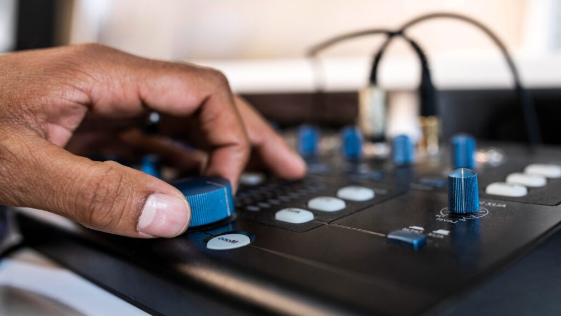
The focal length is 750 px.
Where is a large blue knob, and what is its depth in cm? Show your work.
Pixel: (207, 199)
Endpoints: (176, 181), (231, 213)
Apparent size = √((231 - 176)² + (213 - 181)²) = 64 px
Actual size ≈ 2.4 cm
Depth = focal length × actual size / apparent size = 750 × 2.4 / 64 = 28.1 cm
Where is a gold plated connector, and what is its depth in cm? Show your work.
Pixel: (429, 135)
Endpoints: (429, 116), (429, 155)
Apparent size = 155 - 116 = 39 px
Actual size ≈ 2.0 cm
Depth = focal length × actual size / apparent size = 750 × 2.0 / 39 = 38.5 cm
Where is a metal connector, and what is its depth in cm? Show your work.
Pixel: (372, 113)
Endpoints: (371, 85), (374, 141)
Apparent size = √((374 - 371)² + (141 - 85)²) = 56 px
Actual size ≈ 3.1 cm
Depth = focal length × actual size / apparent size = 750 × 3.1 / 56 = 41.5 cm
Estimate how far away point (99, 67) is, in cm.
30.8
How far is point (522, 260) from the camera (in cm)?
23.9
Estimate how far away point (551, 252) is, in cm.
24.8
